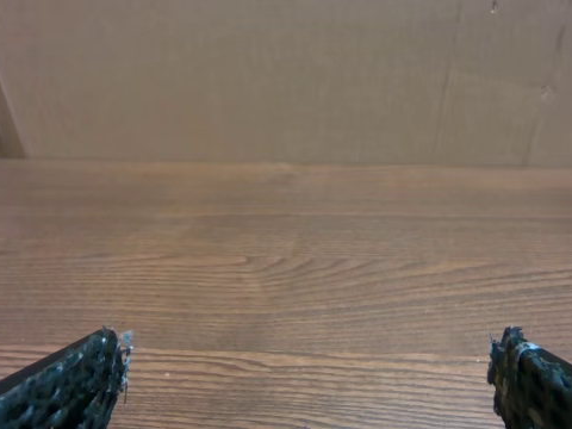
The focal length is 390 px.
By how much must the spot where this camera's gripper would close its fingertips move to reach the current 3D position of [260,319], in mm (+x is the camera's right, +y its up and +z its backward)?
(-27, -56, -237)

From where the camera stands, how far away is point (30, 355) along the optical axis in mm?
312

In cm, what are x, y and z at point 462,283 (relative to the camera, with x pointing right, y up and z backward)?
(16.9, -6.5, -35.8)

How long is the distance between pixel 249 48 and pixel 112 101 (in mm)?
232

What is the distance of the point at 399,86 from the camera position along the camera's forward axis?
552 millimetres

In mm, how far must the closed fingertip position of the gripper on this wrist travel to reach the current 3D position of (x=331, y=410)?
190

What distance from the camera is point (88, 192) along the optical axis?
0.56 meters

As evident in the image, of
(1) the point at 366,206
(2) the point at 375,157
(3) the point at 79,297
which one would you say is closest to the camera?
(3) the point at 79,297

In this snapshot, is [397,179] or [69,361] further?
[397,179]

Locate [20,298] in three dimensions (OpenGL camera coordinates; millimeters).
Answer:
(-242, -77, -369)

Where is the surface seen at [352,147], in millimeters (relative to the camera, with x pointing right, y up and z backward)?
(105, 106, -604)

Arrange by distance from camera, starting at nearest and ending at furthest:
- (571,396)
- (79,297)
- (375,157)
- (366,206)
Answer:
1. (571,396)
2. (79,297)
3. (366,206)
4. (375,157)

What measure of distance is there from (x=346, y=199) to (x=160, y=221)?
0.24 meters

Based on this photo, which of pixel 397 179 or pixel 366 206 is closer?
pixel 366 206

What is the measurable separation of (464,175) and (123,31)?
0.54 m

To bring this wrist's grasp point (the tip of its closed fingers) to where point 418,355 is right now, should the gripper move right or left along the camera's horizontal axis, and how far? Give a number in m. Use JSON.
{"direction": "right", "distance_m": 0.096}

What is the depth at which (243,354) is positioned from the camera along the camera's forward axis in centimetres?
30.0

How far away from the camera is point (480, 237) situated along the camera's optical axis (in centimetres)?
42.2

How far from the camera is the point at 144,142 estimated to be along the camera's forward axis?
64.0cm

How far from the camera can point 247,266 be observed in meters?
0.40

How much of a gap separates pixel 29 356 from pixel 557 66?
2.271 ft

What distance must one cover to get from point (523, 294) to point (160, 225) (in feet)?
1.30

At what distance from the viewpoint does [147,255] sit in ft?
1.38

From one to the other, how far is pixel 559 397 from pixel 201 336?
28.3cm

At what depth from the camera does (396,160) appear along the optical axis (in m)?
0.61

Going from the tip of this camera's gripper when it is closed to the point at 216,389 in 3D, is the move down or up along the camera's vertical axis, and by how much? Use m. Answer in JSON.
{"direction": "down", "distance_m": 0.089}

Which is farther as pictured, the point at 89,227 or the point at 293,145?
the point at 293,145
